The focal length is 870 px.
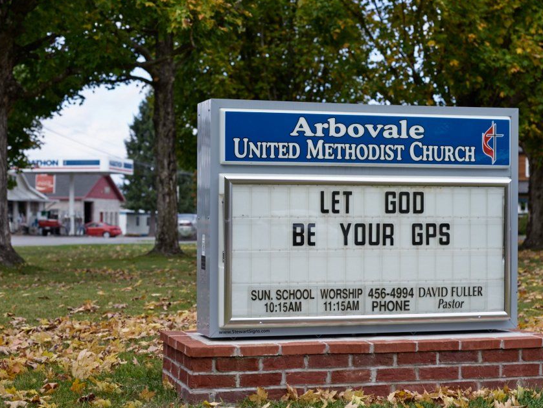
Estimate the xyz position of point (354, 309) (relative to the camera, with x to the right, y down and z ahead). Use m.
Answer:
(0.64, 0.82, 6.81)

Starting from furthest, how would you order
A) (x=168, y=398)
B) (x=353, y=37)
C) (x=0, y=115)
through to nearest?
(x=353, y=37), (x=0, y=115), (x=168, y=398)

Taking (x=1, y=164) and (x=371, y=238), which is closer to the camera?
(x=371, y=238)

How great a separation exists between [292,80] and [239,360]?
2571 centimetres

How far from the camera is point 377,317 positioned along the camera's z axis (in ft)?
22.3

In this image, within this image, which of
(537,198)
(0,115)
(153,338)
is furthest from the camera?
(537,198)

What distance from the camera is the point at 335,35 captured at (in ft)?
83.8

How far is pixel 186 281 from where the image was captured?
729 inches

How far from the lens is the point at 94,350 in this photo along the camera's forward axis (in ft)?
28.5

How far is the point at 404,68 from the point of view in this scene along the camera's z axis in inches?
1007

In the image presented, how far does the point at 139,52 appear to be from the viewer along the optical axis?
95.3 feet

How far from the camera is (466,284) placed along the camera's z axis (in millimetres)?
7073

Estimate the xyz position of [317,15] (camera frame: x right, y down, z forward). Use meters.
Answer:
(1.30, -5.30, 24.56)

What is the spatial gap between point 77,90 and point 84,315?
1583 centimetres

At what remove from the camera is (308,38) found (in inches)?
1150

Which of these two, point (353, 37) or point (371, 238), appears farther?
point (353, 37)

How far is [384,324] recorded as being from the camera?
6832mm

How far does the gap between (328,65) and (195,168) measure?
10.1 meters

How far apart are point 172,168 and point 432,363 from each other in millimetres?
22425

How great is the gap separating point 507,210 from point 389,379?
177 cm

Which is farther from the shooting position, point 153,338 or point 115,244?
point 115,244

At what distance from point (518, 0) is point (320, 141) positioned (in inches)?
751

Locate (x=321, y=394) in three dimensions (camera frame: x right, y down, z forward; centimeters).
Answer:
(37, 139, 636)
